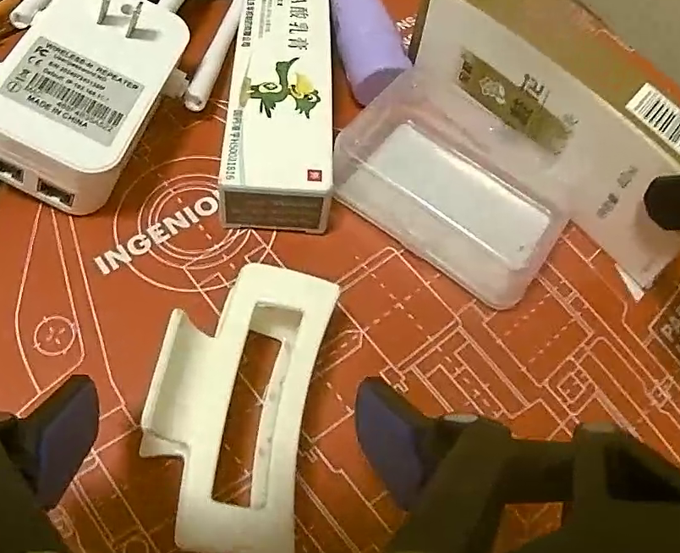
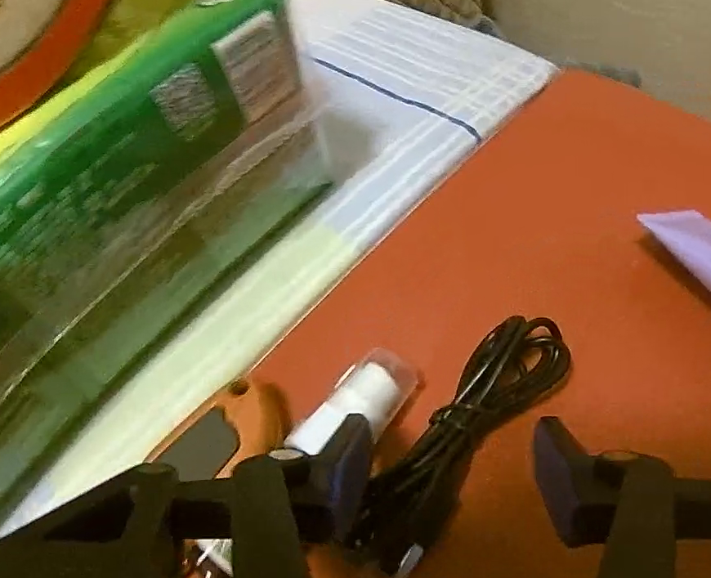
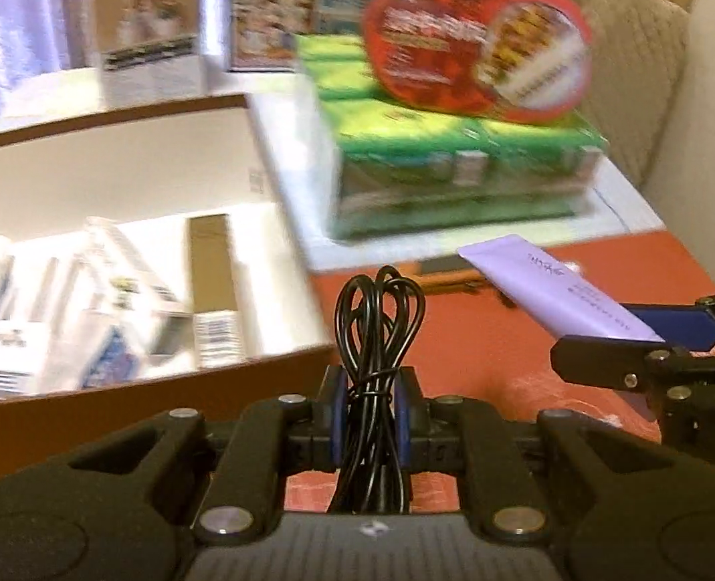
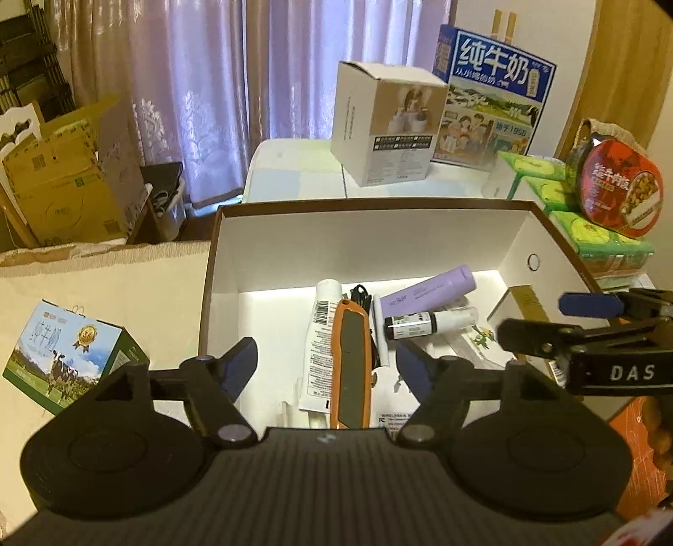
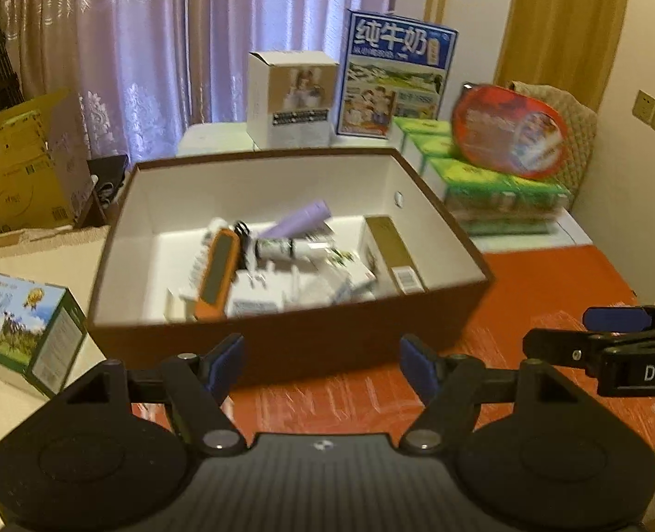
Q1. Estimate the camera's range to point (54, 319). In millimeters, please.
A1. 489mm

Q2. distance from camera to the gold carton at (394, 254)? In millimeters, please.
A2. 377mm

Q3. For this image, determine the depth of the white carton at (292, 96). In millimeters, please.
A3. 549mm

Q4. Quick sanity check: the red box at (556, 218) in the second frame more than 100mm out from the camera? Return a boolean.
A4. true

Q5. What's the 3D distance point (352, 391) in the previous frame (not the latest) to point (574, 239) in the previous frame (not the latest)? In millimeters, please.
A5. 327mm

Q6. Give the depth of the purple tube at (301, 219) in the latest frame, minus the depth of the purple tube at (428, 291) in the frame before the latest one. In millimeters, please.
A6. 118mm

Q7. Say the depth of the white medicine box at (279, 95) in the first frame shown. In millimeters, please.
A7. 229mm

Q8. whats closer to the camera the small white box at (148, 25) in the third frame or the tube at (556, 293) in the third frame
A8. the tube

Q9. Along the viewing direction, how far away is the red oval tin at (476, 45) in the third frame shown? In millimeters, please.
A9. 377mm

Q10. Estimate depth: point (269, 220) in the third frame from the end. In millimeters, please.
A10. 343mm

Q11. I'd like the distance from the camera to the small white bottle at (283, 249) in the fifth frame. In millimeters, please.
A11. 397mm

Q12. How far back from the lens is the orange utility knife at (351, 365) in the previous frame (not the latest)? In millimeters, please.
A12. 239mm

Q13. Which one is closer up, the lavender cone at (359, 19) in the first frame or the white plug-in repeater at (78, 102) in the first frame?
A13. the white plug-in repeater

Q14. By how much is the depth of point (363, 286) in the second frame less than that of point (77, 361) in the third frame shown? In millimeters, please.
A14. 45mm

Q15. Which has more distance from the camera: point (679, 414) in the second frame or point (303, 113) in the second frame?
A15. point (303, 113) in the second frame

